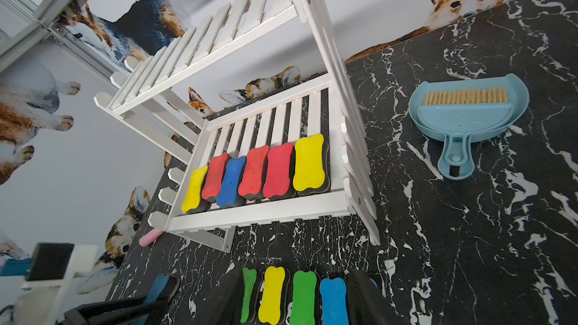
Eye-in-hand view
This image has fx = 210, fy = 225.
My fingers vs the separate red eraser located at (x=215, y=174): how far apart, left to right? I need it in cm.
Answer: About 12.4 centimetres to the left, I think.
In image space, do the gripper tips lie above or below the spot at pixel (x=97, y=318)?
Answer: In the picture, the gripper tips are above the spot at pixel (x=97, y=318).
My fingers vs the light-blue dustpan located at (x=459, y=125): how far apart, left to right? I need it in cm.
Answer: About 24.1 centimetres to the right, I think.
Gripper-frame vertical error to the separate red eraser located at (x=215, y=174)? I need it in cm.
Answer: It's 7.5 centimetres down in the gripper's frame.
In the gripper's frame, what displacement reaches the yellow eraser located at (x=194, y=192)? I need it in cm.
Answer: It's 15.7 centimetres to the left, 10.0 centimetres down and 20.5 centimetres forward.
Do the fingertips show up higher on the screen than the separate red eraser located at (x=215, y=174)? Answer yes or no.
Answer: No.
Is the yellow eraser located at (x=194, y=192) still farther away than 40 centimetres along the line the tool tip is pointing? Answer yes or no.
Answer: No
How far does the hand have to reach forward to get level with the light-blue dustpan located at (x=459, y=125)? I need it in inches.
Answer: Around 9.7 inches forward.
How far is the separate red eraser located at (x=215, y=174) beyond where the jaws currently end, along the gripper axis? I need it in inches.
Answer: Roughly 8.4 inches.
